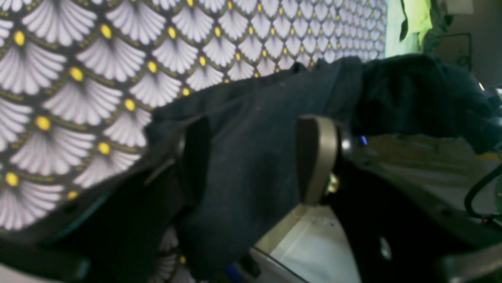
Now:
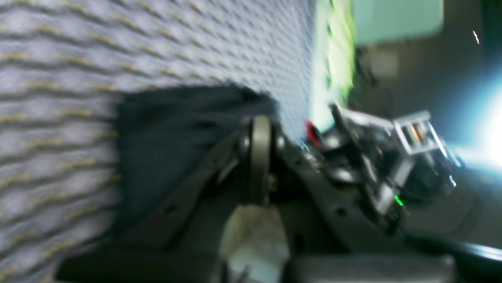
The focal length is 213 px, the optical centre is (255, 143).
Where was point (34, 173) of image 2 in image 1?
hidden
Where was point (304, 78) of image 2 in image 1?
[374, 31]
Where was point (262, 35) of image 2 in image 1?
out of view
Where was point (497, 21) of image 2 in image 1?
out of view
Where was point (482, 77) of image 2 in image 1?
out of view
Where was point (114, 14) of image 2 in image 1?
out of view
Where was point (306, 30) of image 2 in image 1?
out of view
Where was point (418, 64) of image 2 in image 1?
out of view
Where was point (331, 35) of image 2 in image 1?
out of view
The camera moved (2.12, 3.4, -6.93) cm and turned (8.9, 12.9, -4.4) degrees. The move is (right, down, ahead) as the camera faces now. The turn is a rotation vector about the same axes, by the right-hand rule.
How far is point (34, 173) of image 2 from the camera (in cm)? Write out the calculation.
In image 1: hidden, so can't triangulate
Depth: about 14.1 cm
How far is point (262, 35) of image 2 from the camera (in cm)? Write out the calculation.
In image 1: out of view, so can't triangulate
Depth: about 38.3 cm
